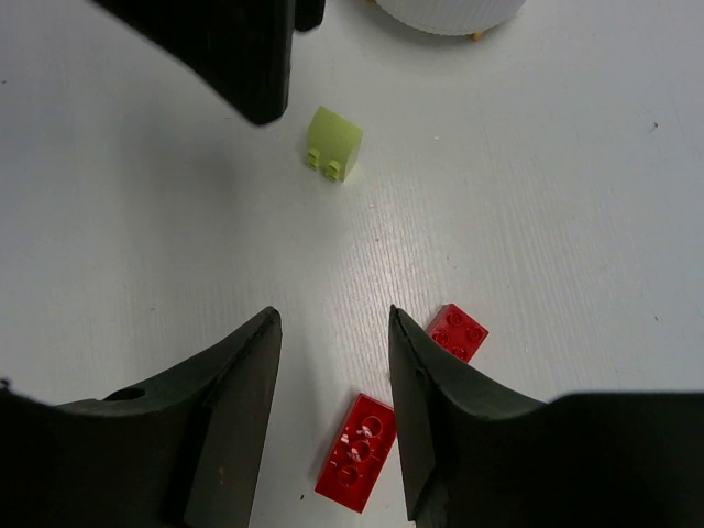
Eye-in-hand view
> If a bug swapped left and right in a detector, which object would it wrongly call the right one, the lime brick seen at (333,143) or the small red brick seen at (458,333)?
the lime brick
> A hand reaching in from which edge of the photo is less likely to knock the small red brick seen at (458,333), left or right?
left
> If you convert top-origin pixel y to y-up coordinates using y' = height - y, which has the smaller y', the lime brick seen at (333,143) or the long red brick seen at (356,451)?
the long red brick
